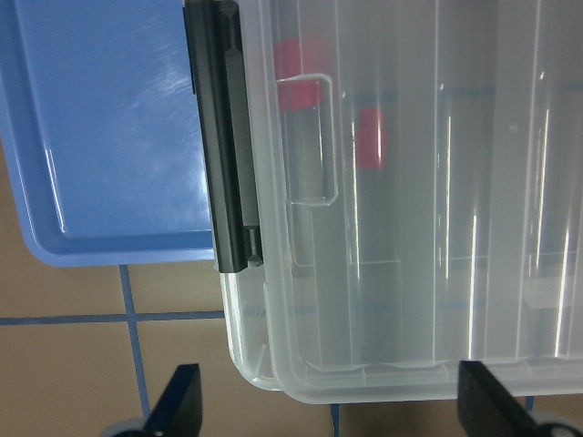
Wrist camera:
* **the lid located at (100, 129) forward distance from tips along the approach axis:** 30.1 centimeters
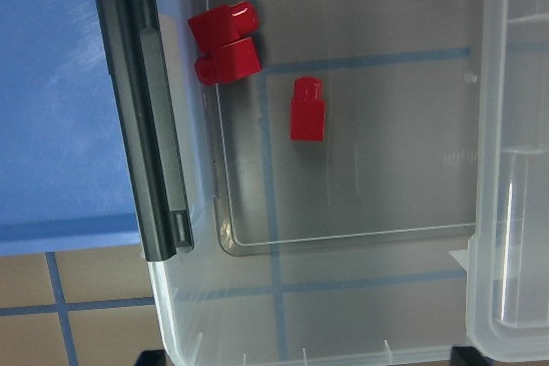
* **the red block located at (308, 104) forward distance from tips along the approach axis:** 27.2 centimeters
